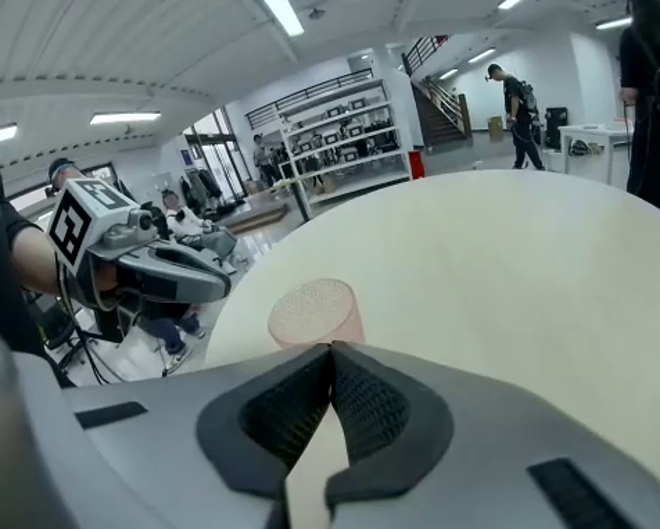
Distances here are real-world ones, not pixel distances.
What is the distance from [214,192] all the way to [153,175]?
1.737 meters

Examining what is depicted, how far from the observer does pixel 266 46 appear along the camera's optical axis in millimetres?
2130

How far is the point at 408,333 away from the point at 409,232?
0.916ft

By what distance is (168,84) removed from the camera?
2018 mm

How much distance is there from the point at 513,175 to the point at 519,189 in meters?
0.144

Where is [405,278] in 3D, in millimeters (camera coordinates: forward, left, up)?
(339, -125, -25)

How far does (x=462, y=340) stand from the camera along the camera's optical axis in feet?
0.705

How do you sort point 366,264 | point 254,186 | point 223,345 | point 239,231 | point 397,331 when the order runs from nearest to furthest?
point 397,331
point 223,345
point 366,264
point 239,231
point 254,186

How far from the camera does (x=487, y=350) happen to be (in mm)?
192

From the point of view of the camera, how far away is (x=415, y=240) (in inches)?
16.75

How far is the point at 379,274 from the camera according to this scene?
0.372 metres

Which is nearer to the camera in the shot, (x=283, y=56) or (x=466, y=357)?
(x=466, y=357)

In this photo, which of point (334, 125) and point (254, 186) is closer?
point (334, 125)

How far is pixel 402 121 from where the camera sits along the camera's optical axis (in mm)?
3120

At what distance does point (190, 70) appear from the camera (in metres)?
1.962

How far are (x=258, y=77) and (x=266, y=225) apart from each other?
2.990 m

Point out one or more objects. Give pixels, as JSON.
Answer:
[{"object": "cup", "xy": [315, 310]}]

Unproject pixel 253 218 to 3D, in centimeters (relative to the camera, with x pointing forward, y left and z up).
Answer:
(398.4, 154.6, 89.4)
